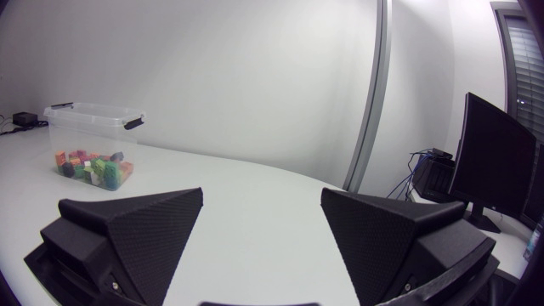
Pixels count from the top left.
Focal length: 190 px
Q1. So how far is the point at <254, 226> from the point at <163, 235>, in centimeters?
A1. About 34.6 cm, straight-line.

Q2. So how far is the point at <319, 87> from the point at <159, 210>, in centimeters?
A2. About 85.1 cm, straight-line.

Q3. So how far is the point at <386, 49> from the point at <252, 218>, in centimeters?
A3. About 72.2 cm, straight-line.

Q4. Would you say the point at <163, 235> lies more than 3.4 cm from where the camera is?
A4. Yes

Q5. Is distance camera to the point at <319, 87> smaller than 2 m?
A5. Yes

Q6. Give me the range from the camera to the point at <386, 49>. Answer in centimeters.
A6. It's roughly 55.4 cm from the lens.

